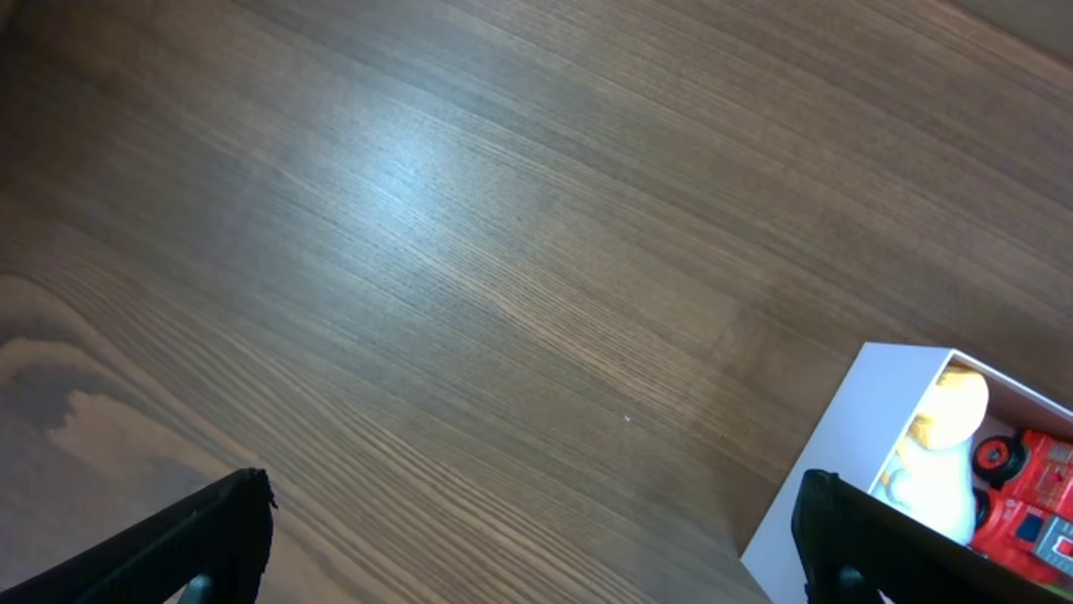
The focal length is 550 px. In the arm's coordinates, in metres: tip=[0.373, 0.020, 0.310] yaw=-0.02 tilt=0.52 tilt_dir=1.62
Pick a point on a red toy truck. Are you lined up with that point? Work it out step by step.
Red toy truck: pixel (1023, 463)
Going straight down, the gripper lands at: (552, 371)
Gap right in the picture ≈ 0.321 m
Gap up in the picture ≈ -0.058 m
Picture right, in the arm's axes = (cos(yaw), sin(yaw)) = (cos(-0.02), sin(-0.02)) = (1.000, -0.020)
Picture up, in the arm's axes = (-sin(yaw), cos(yaw)) = (0.020, 1.000)
Move = gap right · picture right + gap up · picture up = 0.321 · (1.000, -0.020) + (-0.058) · (0.020, 1.000) = (0.320, -0.064) m
New position = tip + move = (0.373, 0.020) + (0.320, -0.064) = (0.693, -0.044) m
Length of the move = √(0.320² + (-0.064)²) = 0.326 m
Lined up (within 0.02 m)? 0.326 ≥ 0.02, so no
